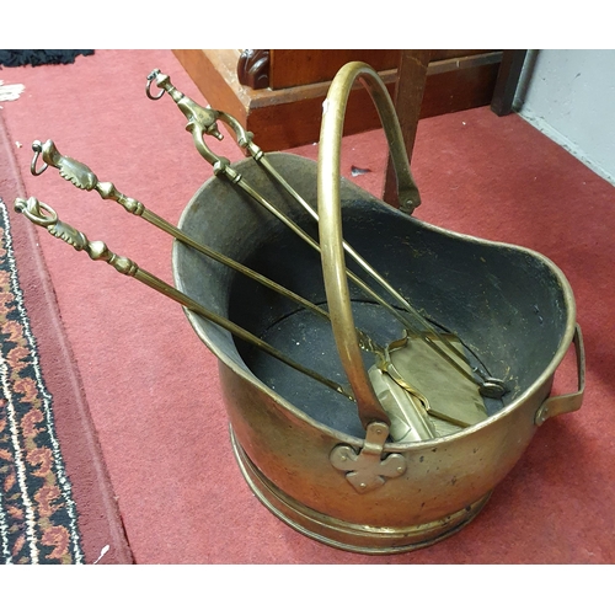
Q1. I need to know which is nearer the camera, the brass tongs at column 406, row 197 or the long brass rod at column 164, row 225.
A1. the long brass rod

